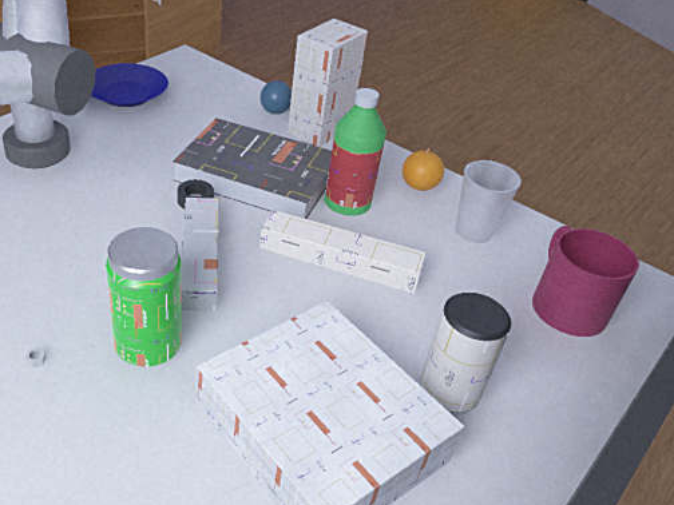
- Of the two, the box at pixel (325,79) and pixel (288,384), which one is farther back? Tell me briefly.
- The box at pixel (325,79), it's more distant.
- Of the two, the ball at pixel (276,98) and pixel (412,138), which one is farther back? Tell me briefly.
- Pixel (412,138), it's more distant.
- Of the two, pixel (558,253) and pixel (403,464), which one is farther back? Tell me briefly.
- Pixel (558,253), it's more distant.
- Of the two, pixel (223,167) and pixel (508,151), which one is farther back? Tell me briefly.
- Pixel (508,151), it's more distant.
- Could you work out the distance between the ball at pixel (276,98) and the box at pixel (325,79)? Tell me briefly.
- 13.1cm or so.
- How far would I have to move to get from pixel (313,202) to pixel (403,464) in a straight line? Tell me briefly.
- Estimated: 46.2cm.
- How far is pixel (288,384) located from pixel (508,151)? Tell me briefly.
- approx 185.6cm
